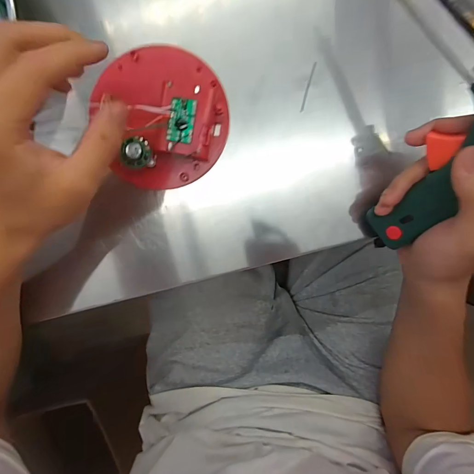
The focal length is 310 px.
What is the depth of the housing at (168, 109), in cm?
26.2
